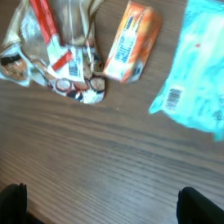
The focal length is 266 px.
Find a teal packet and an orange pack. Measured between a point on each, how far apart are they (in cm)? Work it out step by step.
Teal packet: at (212, 62), depth ≈ 24.7 cm
Orange pack: at (132, 42), depth ≈ 24.9 cm
Offset in the image plane ≈ 7.8 cm
Depth offset = 24.9 − 24.7 = 0.2 cm
Distance = √(offset in the image plane² + depth offset²) = √(7.8² + 0.2²) = 7.8 cm
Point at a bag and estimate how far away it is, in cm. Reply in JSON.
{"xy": [61, 22], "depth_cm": 31.1}
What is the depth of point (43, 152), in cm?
37.8
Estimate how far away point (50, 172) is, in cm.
37.7
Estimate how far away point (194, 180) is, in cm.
28.9
